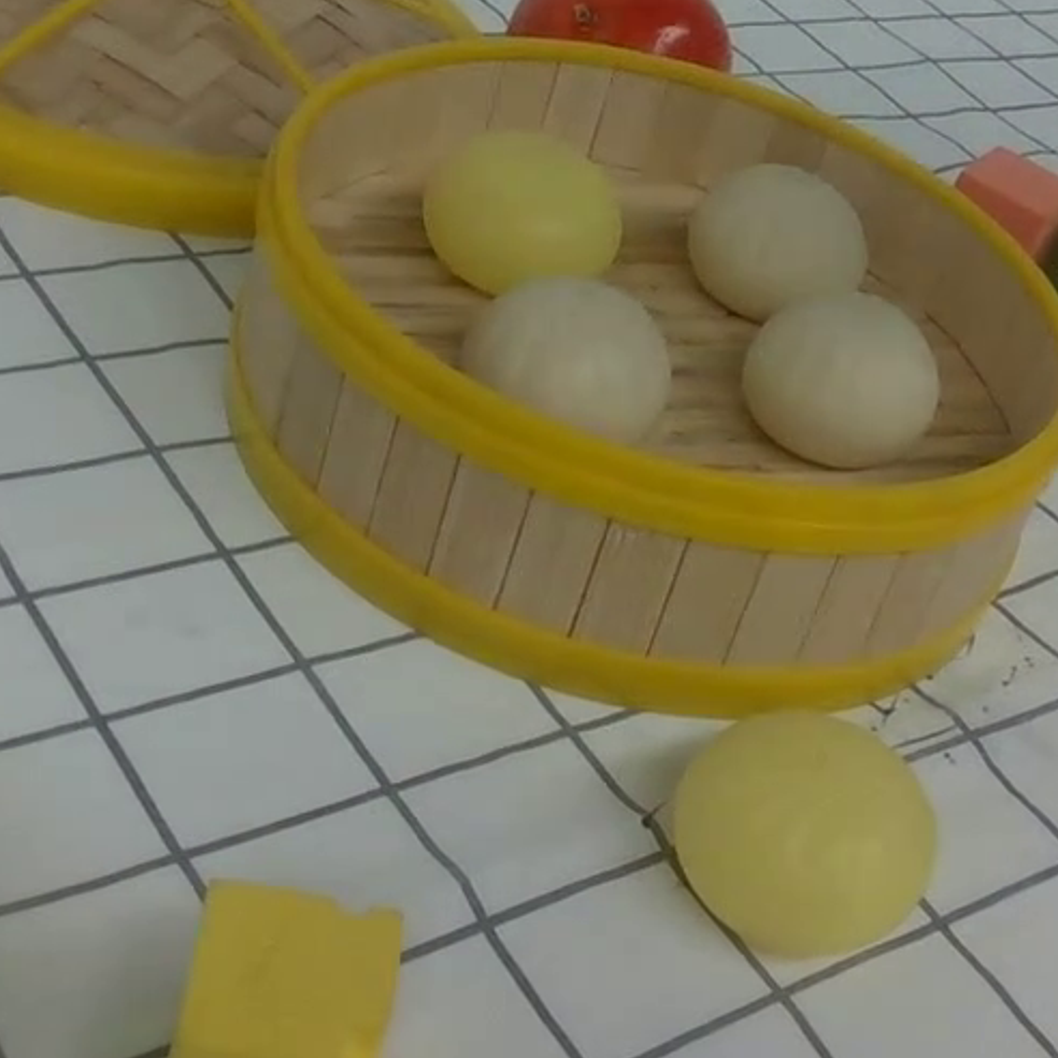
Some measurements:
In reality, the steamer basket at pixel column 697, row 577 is 7.7 inches wide.
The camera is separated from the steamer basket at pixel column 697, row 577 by 17.0 inches.
